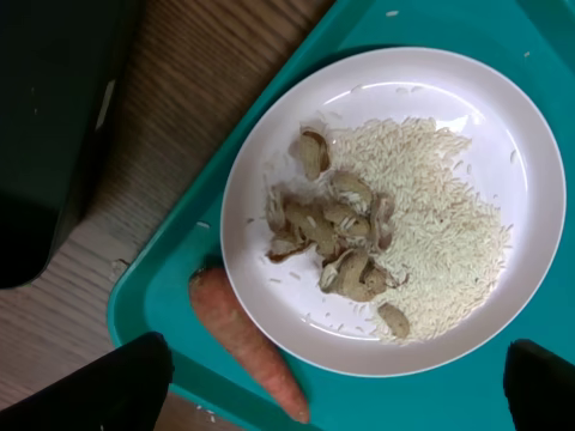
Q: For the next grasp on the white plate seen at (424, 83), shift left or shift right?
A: Right.
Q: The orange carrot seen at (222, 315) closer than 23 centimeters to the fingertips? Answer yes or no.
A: Yes.
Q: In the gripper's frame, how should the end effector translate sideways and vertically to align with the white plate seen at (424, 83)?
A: Right 43 millimeters, up 46 millimeters.
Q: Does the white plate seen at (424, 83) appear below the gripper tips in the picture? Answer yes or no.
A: No.
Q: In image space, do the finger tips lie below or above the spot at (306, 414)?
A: Above.
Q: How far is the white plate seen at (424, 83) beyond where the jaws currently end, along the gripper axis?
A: 136 millimeters.
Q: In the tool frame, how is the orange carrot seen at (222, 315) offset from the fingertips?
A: Left 61 millimeters, down 63 millimeters, forward 88 millimeters.
